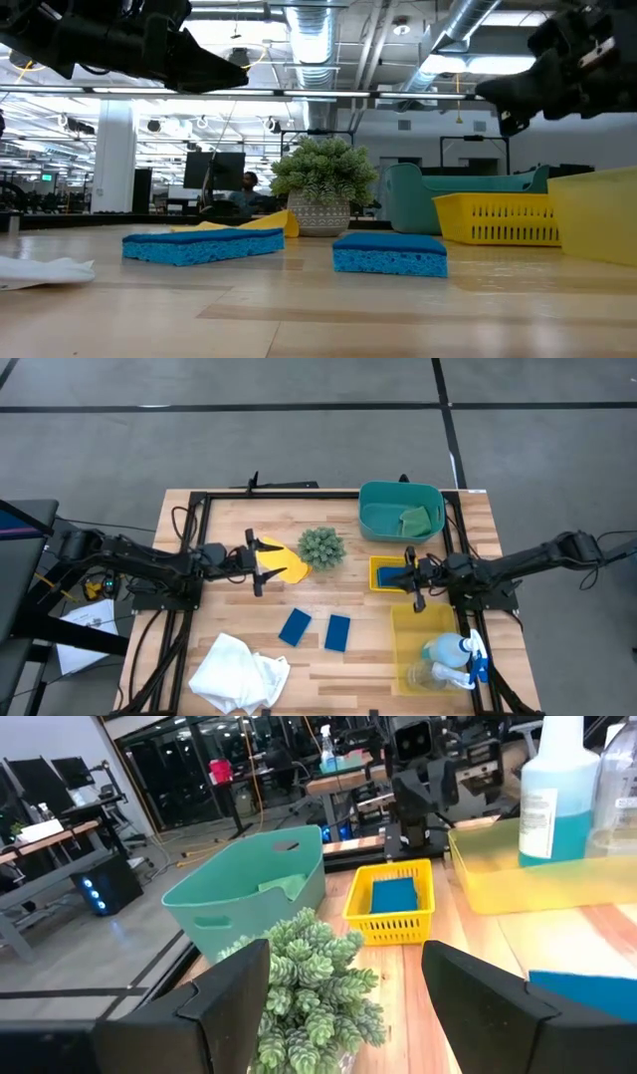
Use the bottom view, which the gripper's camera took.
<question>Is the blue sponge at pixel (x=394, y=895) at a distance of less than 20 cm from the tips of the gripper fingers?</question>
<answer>no</answer>
